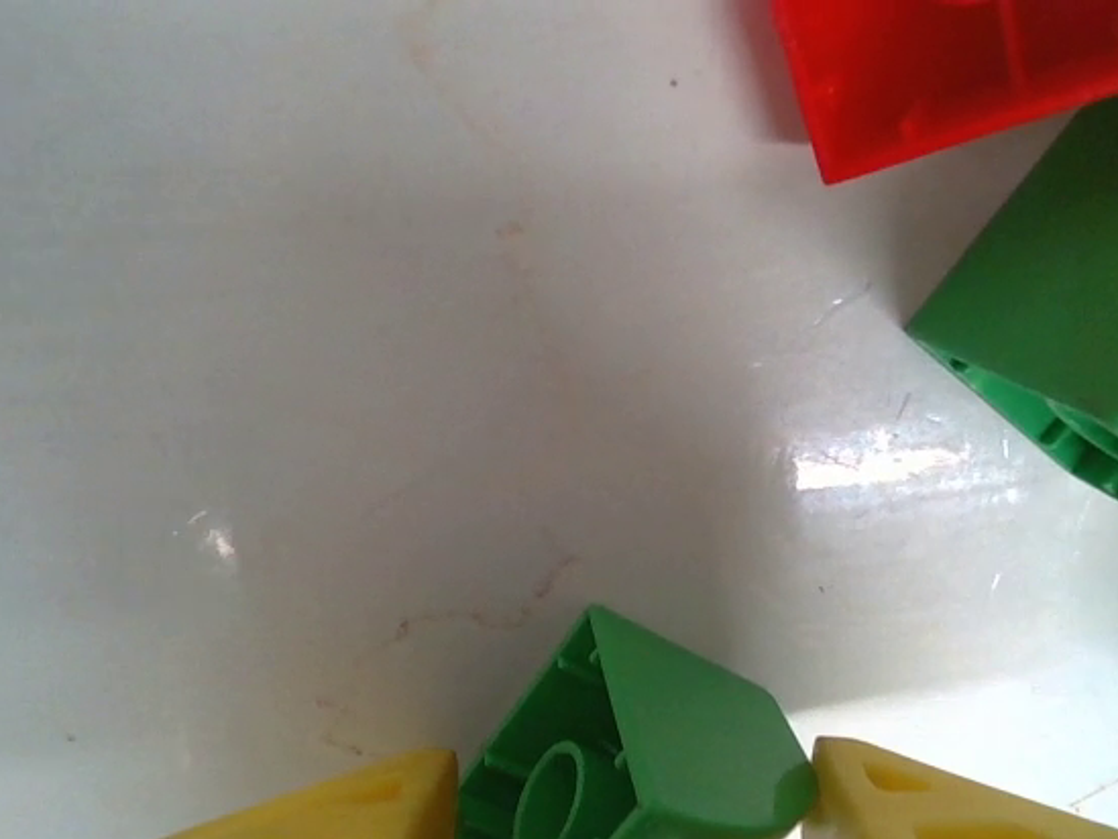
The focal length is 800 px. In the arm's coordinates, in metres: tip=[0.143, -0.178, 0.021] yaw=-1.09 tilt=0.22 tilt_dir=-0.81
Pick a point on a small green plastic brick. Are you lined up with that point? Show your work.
Small green plastic brick: at (638, 785)
Spot straight below the gripper: (631, 785)
Error right in the picture: about -0.003 m
Error up in the picture: about 0.016 m
Picture right, in the arm's axes = (cos(yaw), sin(yaw)) = (cos(-1.09), sin(-1.09)) = (0.462, -0.887)
Picture up, in the arm's axes = (-sin(yaw), cos(yaw)) = (0.887, 0.462)
Move = error right * picture right + error up * picture up = -0.003 * (0.462, -0.887) + 0.016 * (0.887, 0.462) = (0.013, 0.010) m
Target = tip + move = (0.143, -0.178) + (0.013, 0.010) = (0.156, -0.168) m
Distance to move = sqrt(0.013^2 + 0.010^2) = 0.016 m
Lined up (within 0.02 m)? 0.016 < 0.02, so yes
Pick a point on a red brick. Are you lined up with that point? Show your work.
Red brick: at (984, 72)
Spot straight below the gripper: (631, 785)
Error right in the picture: about 0.029 m
Error up in the picture: about 0.074 m
Picture right, in the arm's axes = (cos(yaw), sin(yaw)) = (cos(-1.09), sin(-1.09)) = (0.462, -0.887)
Picture up, in the arm's axes = (-sin(yaw), cos(yaw)) = (0.887, 0.462)
Move = error right * picture right + error up * picture up = 0.029 * (0.462, -0.887) + 0.074 * (0.887, 0.462) = (0.079, 0.008) m
Target = tip + move = (0.143, -0.178) + (0.079, 0.008) = (0.222, -0.170) m
Distance to move = sqrt(0.079^2 + 0.008^2) = 0.079 m
Lined up (within 0.02 m)? 0.079 >= 0.02, so no
